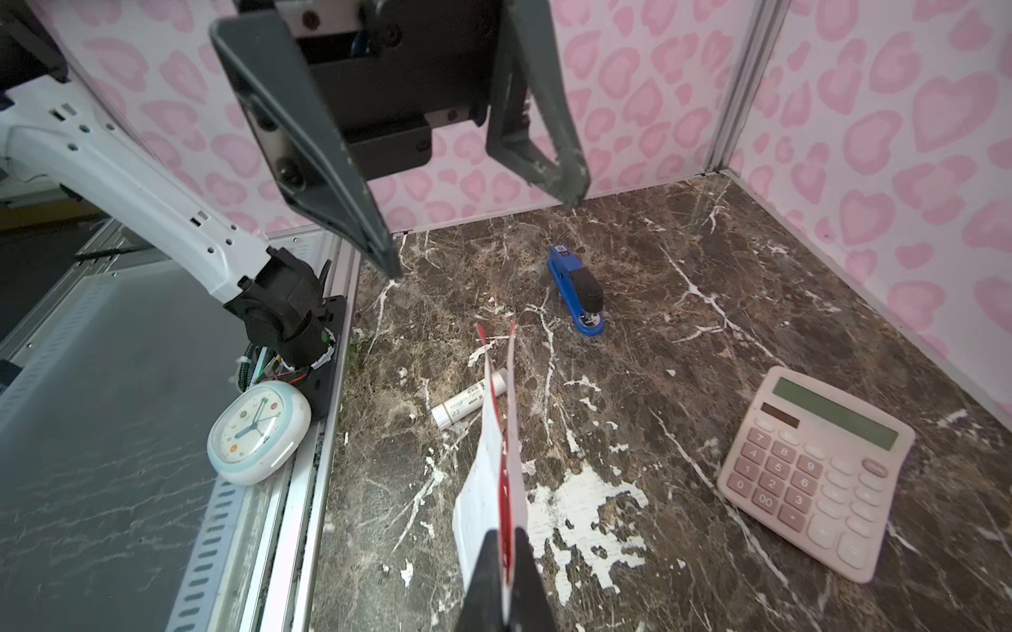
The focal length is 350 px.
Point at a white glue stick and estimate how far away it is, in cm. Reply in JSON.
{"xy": [461, 404], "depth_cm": 40.8}
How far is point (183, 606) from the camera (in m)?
0.329
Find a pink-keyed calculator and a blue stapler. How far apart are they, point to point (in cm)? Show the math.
Pink-keyed calculator: at (817, 455), depth ≈ 33.7 cm
Blue stapler: at (581, 290), depth ≈ 45.2 cm
Difference in the image plane ≈ 25.2 cm
Depth difference = 45.2 − 33.7 = 11.5 cm
Total distance = √(difference in the image plane² + depth difference²) = √(25.2² + 11.5²) = 27.7 cm
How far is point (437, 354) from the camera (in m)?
0.484
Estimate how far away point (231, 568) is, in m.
0.345
